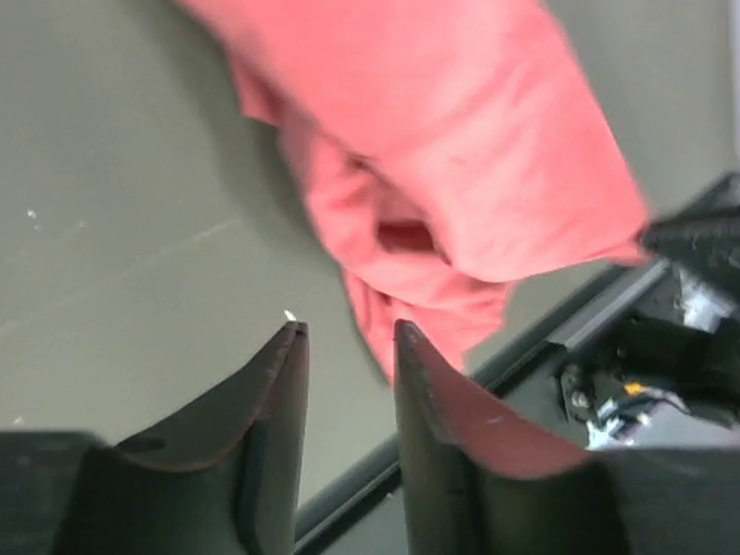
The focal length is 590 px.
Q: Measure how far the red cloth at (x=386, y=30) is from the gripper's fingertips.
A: 14.7 centimetres
